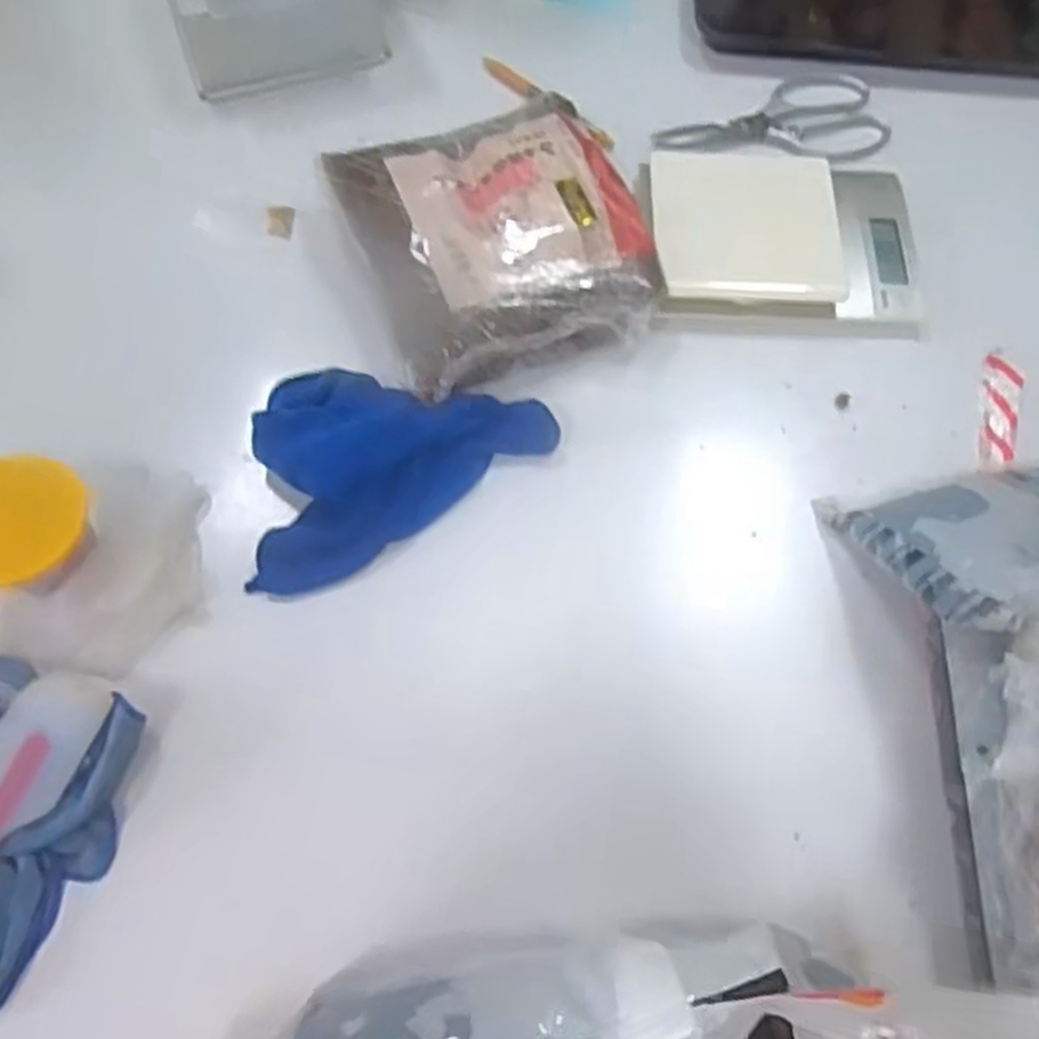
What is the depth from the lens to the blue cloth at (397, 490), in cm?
59.3
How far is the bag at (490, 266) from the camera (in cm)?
65.1
